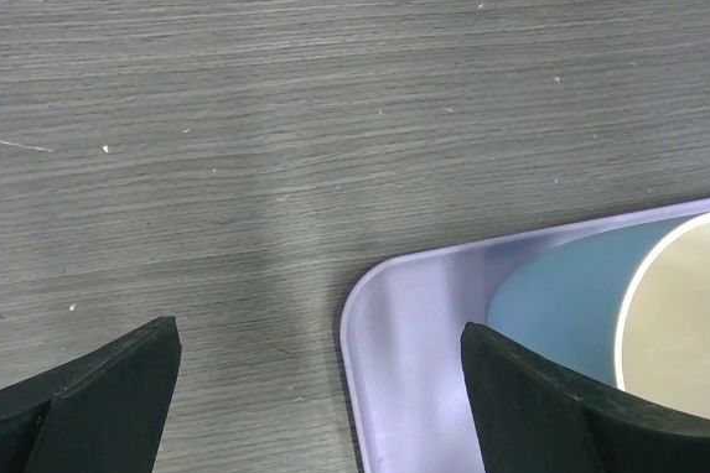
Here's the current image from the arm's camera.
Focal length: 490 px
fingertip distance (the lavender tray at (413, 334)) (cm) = 9.4
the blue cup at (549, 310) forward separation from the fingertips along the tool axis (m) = 0.018
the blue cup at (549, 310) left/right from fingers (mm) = 82 right
